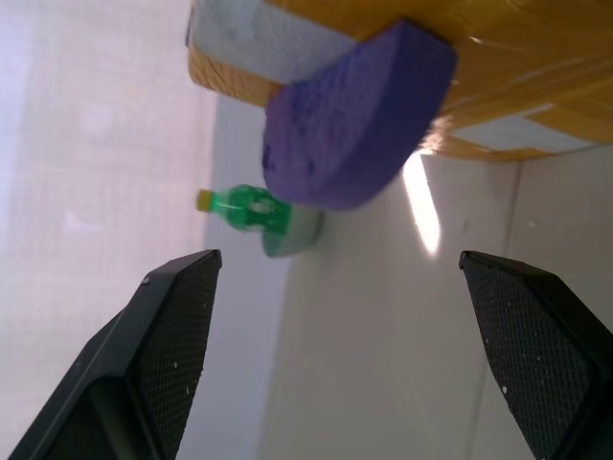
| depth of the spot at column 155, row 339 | 6.5 centimetres. |
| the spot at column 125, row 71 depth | 69.0 centimetres. |
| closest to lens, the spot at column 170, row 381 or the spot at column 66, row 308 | The spot at column 170, row 381. |
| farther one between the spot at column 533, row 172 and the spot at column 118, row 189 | The spot at column 118, row 189. |
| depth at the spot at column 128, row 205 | 71.0 centimetres. |
